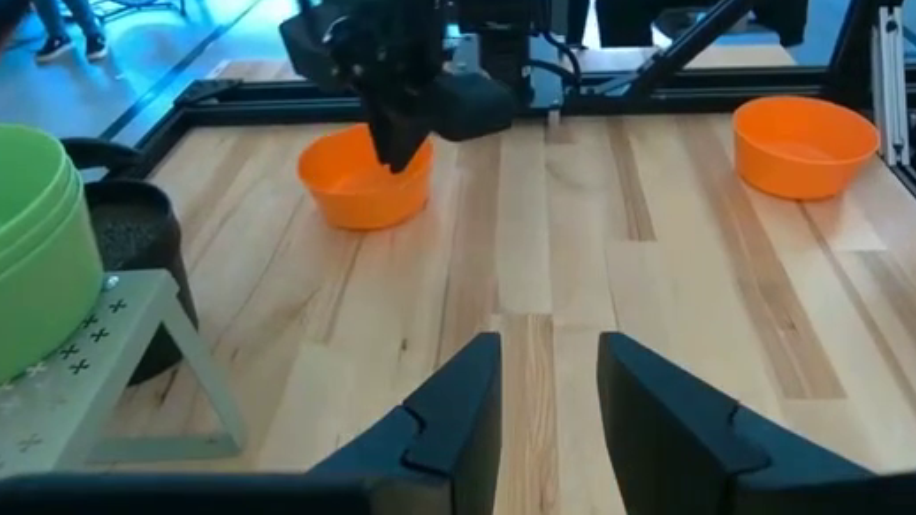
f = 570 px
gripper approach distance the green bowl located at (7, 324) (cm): 8.0
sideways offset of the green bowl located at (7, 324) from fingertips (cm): 18.1 to the left
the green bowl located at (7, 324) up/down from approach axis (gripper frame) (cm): 3.2 down
